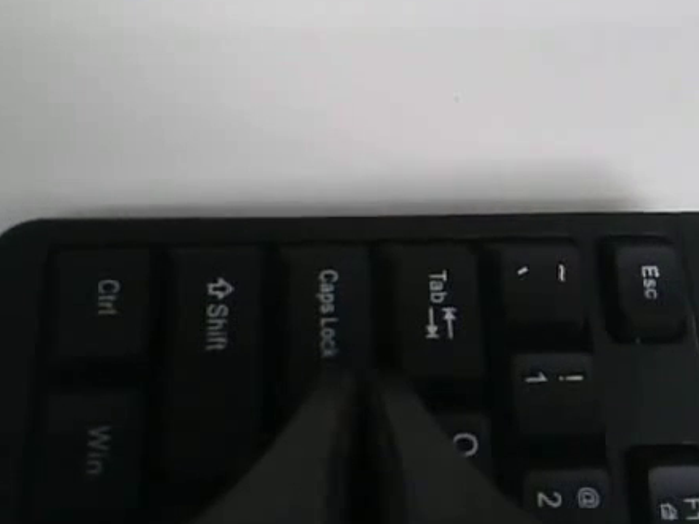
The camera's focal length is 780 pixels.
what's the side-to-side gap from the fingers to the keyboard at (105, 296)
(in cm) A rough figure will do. Close to 4cm to the left.
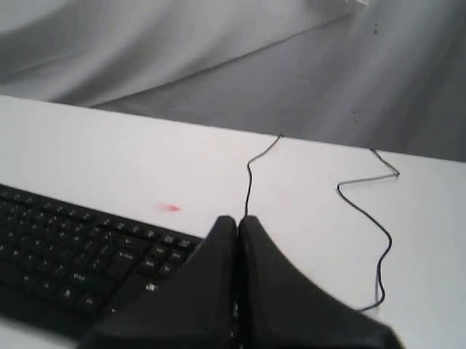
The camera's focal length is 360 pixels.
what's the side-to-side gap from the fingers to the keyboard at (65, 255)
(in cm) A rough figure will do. Close to 17cm to the left.
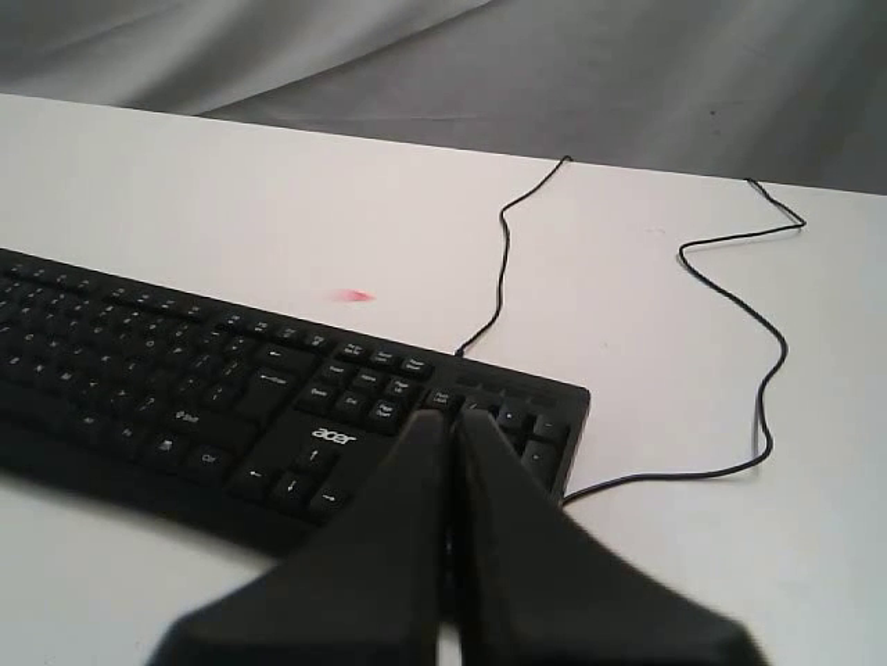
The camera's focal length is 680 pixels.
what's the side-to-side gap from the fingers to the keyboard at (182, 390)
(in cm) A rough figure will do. Close to 14cm to the left.
